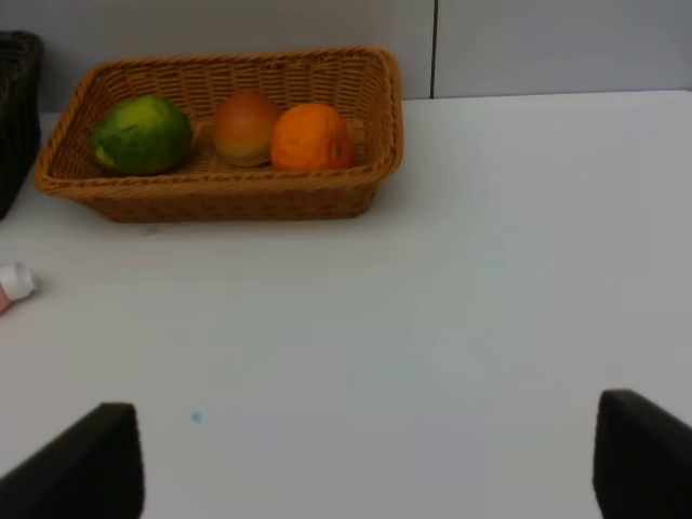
The camera sees the surface at (x=684, y=328) at a depth of 47.5cm.
The camera sees the surface at (x=181, y=430) at a depth of 43.3cm.
The camera sees the surface at (x=212, y=500) at a depth of 39.9cm.
The camera sees the surface at (x=300, y=391) at a depth of 45.0cm.
